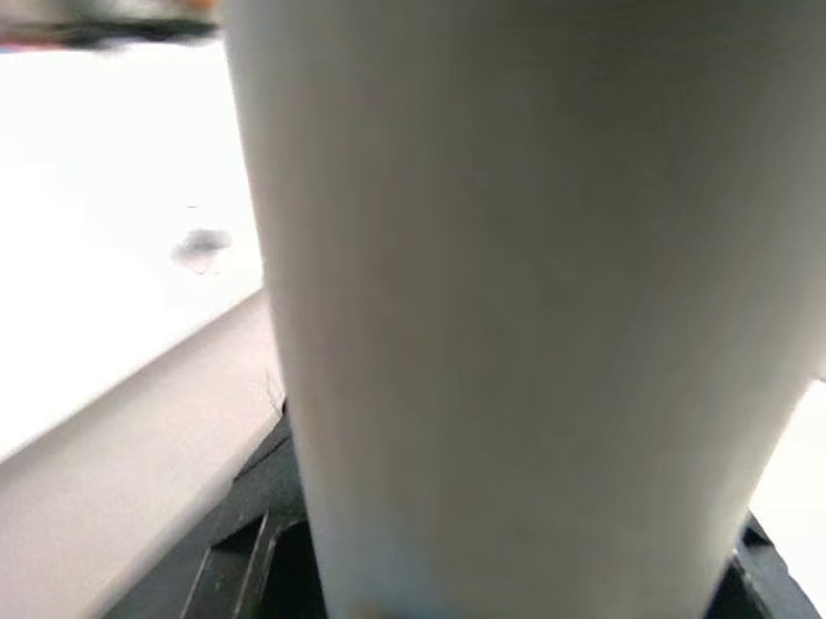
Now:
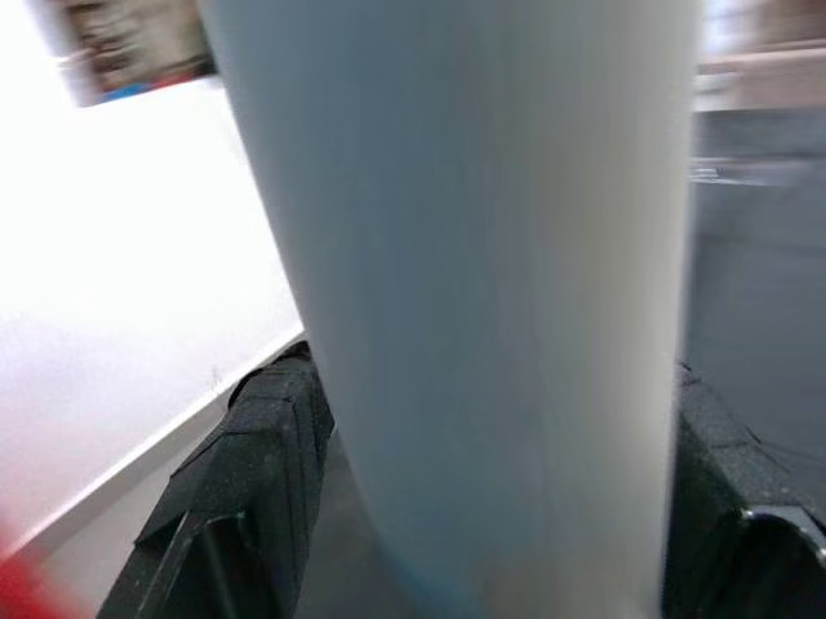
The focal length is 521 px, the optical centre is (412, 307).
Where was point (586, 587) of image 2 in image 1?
out of view
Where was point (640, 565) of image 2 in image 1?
out of view
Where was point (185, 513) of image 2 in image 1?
on the gripper
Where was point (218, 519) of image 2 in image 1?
on the gripper
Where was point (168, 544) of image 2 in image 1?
on the gripper
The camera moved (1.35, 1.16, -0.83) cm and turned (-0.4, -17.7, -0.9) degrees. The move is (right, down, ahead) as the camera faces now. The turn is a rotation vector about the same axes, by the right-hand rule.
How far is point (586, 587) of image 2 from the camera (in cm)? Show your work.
Same point in image 1: out of view, so can't triangulate
Depth ≈ 6.1 cm
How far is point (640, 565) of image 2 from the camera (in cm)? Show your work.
Same point in image 1: out of view, so can't triangulate
Depth ≈ 6.4 cm
